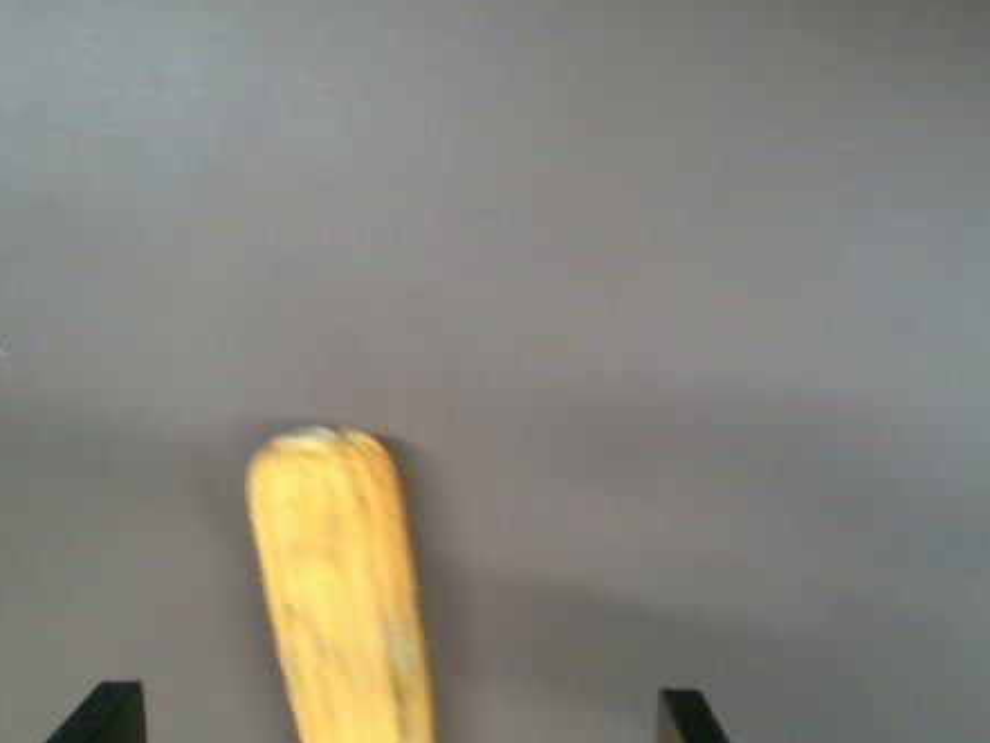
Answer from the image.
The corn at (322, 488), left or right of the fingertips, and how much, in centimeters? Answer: left 3.4
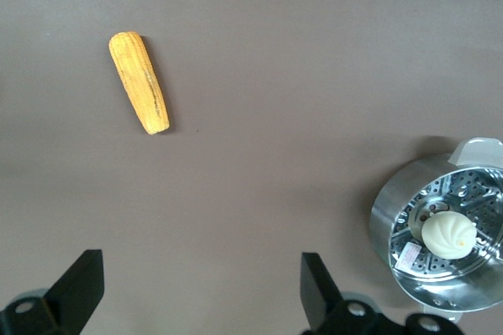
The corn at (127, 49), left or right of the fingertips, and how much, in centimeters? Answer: left 12.7
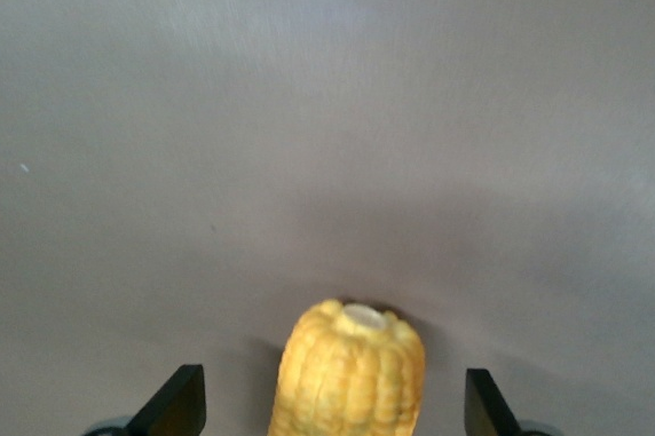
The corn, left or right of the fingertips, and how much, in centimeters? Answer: right 0.5
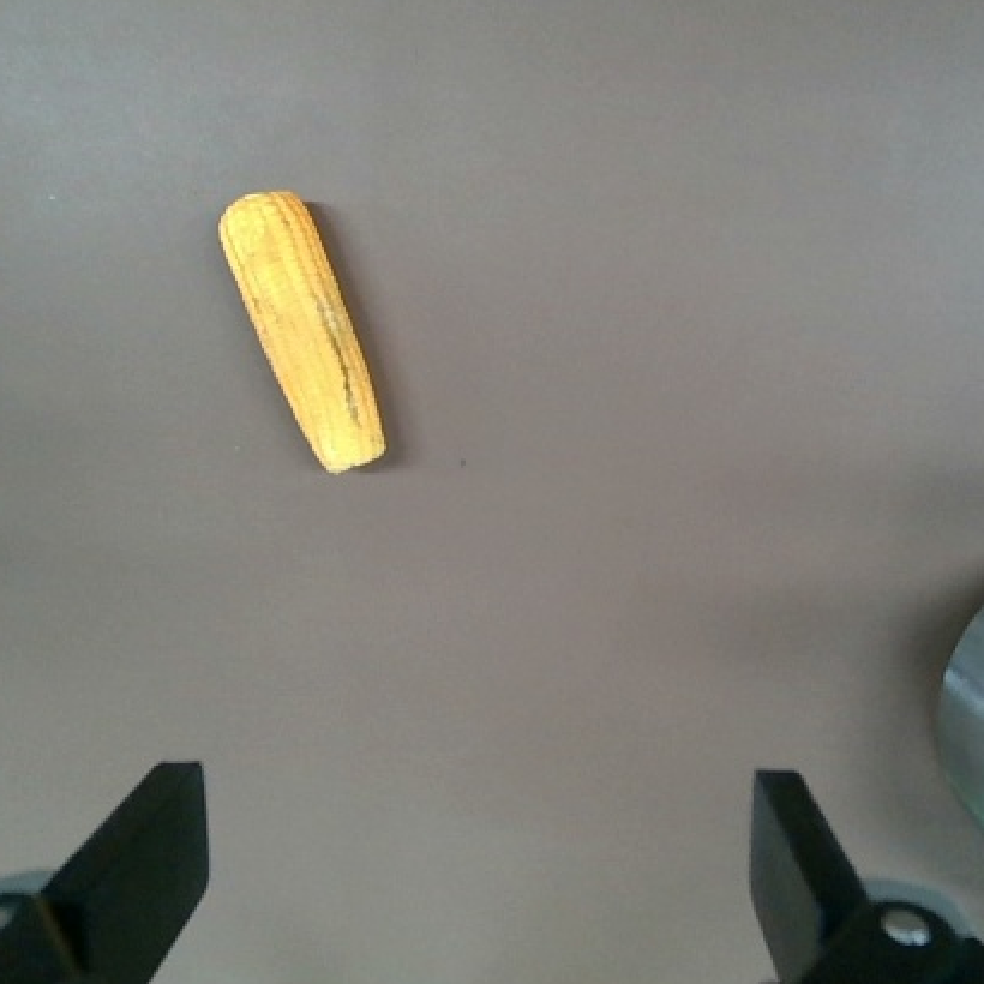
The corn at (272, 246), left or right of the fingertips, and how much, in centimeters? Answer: left 12.8
